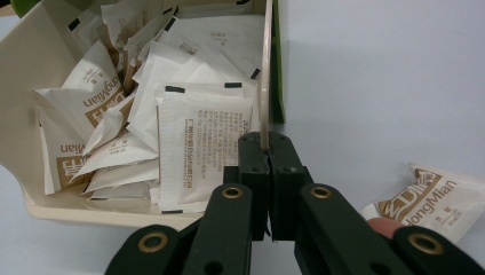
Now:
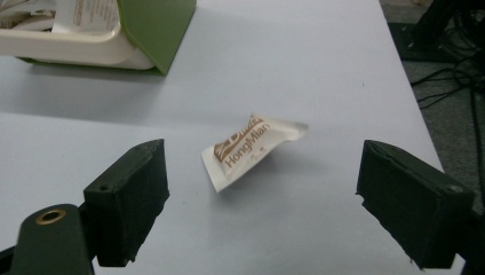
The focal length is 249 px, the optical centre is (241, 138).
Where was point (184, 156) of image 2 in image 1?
hidden
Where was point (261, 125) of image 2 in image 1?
[444, 182]
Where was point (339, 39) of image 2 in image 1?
[464, 60]
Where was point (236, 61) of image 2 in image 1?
[355, 98]
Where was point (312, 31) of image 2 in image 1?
[428, 54]
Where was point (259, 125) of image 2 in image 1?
[441, 182]
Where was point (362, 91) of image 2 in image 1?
out of view
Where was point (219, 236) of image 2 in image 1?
out of view
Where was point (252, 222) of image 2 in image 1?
out of view
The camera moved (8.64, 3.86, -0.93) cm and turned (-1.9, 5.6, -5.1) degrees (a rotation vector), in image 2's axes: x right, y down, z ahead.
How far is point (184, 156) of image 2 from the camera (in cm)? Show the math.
In image 1: hidden, so can't triangulate
Depth ~ 18.0 cm
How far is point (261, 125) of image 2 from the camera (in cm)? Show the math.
In image 1: (444, 182)
Lens distortion: small
Without the rotation = (444, 182) rotated by (1.9, -5.6, 5.1) degrees = (401, 186)
Disparity in x = 401 - 261 = 140 px
Pixels from centre = 401 - 241 = 160 px
Depth = (focal length * move right - pixels from centre * move ahead) / disparity = (249 * 8.64 - 160 * (-0.93)) / 140 = (2151.36 - (-148.8)) / 140 = 2300.16 / 140 = 16.4 cm
